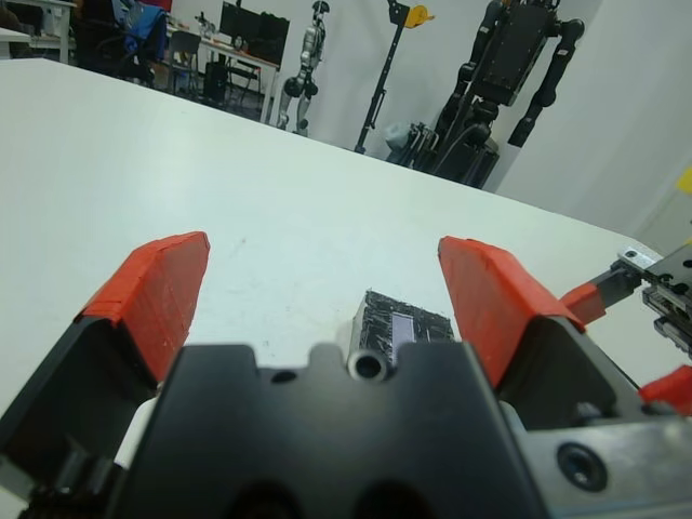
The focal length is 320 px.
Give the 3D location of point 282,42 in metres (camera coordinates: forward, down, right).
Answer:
(2.696, -1.917, -0.368)

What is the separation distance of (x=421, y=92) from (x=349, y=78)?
1.949 ft

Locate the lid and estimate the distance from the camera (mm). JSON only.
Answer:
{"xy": [401, 322], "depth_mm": 187}

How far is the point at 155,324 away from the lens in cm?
8.6

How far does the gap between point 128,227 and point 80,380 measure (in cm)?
20.1

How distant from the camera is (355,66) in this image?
2610mm

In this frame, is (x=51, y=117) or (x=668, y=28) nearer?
(x=51, y=117)

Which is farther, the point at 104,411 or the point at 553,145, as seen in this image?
the point at 553,145

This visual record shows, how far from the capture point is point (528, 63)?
167.8 centimetres

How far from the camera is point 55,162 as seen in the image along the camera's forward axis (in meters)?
0.288

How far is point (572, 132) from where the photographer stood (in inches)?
98.96

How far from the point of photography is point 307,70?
2.308 metres

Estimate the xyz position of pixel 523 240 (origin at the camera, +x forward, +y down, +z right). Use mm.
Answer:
(478, -48, 289)

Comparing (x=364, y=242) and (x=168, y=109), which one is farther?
(x=168, y=109)

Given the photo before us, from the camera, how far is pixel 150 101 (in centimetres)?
56.8

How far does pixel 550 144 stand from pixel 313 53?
196.8 cm

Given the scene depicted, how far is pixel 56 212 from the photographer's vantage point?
0.225m

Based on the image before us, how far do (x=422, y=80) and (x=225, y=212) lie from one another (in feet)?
9.464
